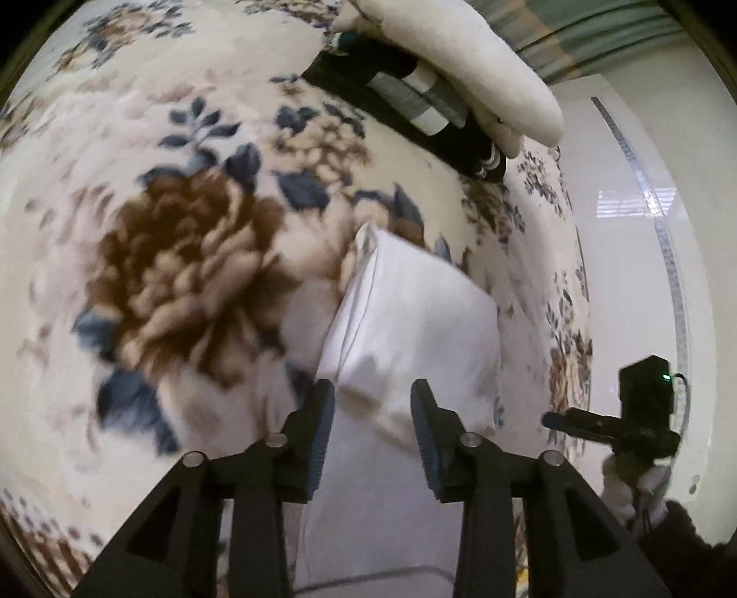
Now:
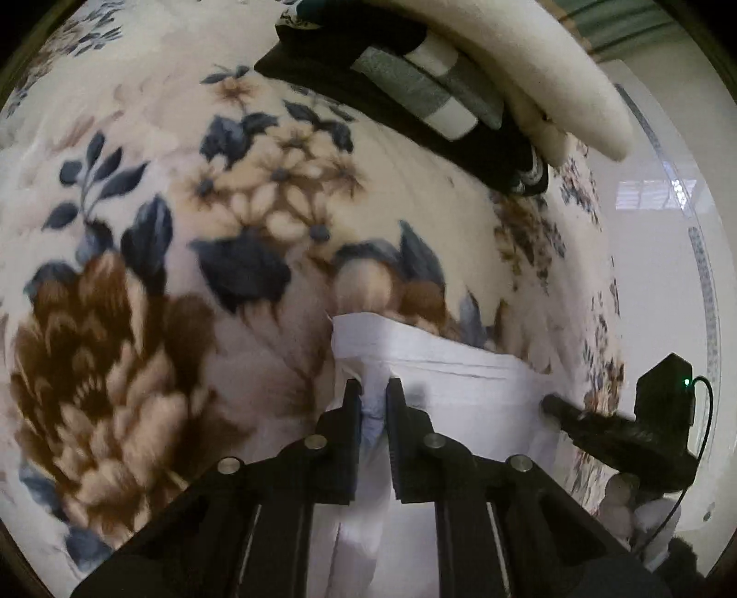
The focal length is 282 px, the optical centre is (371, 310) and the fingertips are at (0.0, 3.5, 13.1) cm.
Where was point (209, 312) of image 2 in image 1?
[282, 208]
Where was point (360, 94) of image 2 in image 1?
[370, 102]
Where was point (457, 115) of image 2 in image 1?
[434, 118]
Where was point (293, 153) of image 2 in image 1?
[330, 134]
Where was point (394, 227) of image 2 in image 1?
[391, 186]
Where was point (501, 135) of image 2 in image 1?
[468, 134]
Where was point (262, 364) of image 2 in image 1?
[311, 244]
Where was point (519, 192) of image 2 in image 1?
[482, 177]
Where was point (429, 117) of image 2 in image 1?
[415, 119]
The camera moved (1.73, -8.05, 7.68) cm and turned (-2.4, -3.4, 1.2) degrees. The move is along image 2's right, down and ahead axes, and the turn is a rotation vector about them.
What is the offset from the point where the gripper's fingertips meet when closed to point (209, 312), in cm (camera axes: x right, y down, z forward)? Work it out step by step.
In image 1: (282, 208)
Lens distortion: too large to triangulate
Estimated depth: about 11.1 cm
Right of the camera: about -7.2 cm
Down from the camera: about 0.1 cm
From the fingertips = (right, down, depth) - fingertips = (-7.2, 0.1, 11.1) - (0.0, 3.5, 13.1) = (-7.2, -3.4, -2.0) cm
Is that point where the fingertips would close? no
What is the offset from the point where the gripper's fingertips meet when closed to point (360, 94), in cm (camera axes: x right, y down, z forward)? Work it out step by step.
In image 1: (370, 102)
Lens distortion: too large to triangulate
Estimated depth: about 15.7 cm
Right of the camera: about -0.8 cm
Down from the camera: about -15.4 cm
From the fingertips = (right, down, depth) - fingertips = (-0.8, -15.4, 15.7) - (0.0, 3.5, 13.1) = (-0.8, -18.9, 2.6) cm
Is that point where the fingertips would close? no
